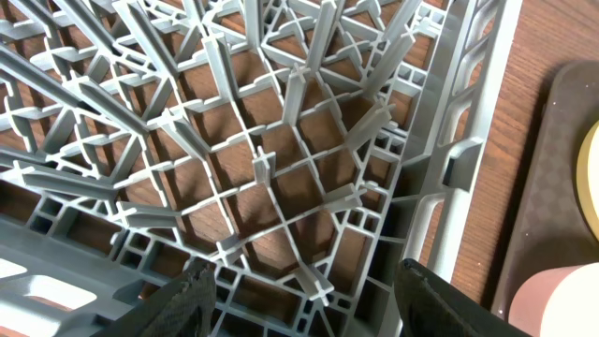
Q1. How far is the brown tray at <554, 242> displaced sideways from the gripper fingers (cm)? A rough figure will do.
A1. Laterally, the brown tray at <554, 242> lies away from the gripper tips by 22 cm right.

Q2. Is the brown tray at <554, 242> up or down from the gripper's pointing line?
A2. In the end effector's frame, pointing straight at the brown tray at <554, 242> requires the gripper to move down.

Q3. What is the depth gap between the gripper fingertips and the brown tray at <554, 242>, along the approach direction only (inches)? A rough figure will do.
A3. The remaining forward travel before the fingers are even with the brown tray at <554, 242> is 5 in.

